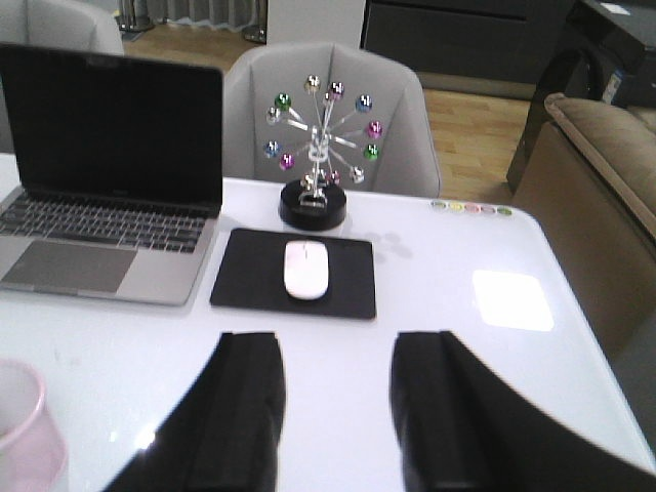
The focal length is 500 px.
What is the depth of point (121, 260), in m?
0.652
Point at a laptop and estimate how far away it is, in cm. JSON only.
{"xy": [110, 215], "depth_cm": 72.1}
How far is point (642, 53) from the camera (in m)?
1.477
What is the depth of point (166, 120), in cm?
70.3
